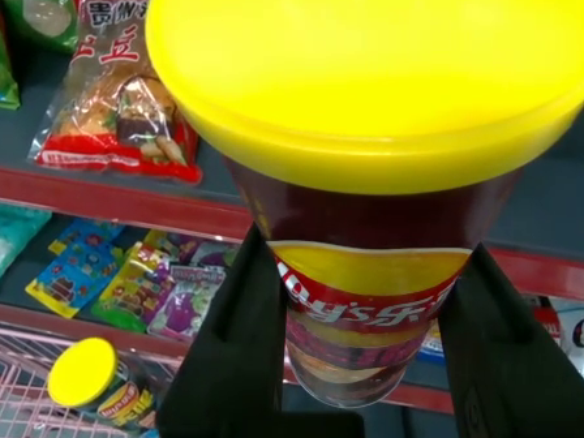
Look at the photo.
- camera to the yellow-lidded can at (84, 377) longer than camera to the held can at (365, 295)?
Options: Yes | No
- Yes
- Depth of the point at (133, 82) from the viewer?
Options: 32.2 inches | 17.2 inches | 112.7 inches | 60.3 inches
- 17.2 inches
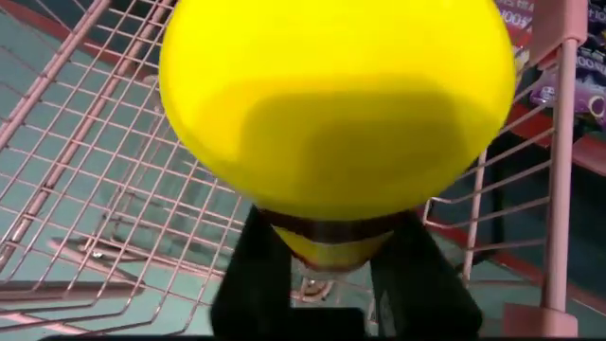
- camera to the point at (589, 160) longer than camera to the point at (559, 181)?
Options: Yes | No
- Yes
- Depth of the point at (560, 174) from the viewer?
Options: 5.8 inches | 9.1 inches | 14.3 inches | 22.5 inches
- 5.8 inches
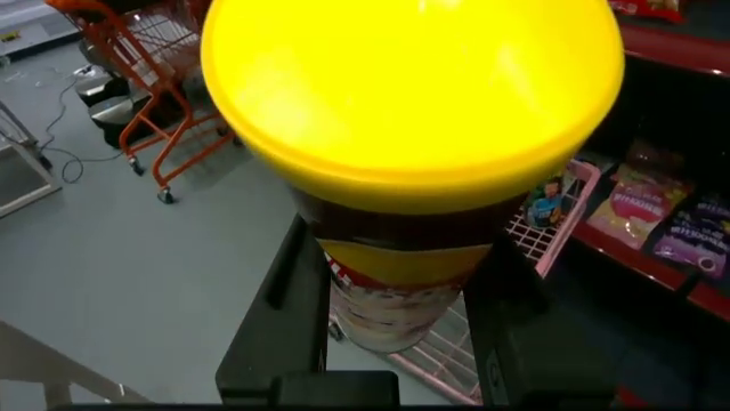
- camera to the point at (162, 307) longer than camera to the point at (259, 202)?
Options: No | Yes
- No
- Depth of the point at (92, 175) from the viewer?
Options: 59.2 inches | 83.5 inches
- 83.5 inches
